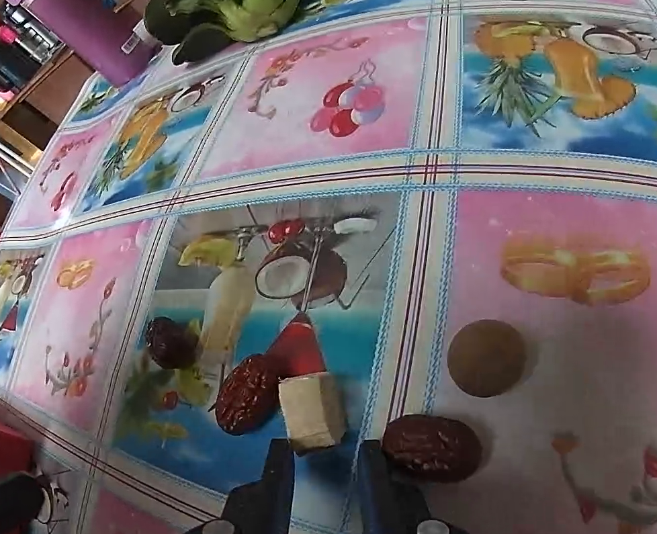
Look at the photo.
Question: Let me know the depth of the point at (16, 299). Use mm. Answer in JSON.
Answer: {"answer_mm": 290}

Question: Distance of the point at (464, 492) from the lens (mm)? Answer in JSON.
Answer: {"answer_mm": 104}

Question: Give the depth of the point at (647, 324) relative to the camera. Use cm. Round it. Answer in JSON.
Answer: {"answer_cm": 10}

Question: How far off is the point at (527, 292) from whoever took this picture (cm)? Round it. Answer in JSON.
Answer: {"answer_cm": 13}

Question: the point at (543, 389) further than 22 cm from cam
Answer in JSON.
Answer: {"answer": false}

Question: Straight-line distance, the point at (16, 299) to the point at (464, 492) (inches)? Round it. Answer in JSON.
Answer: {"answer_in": 15}

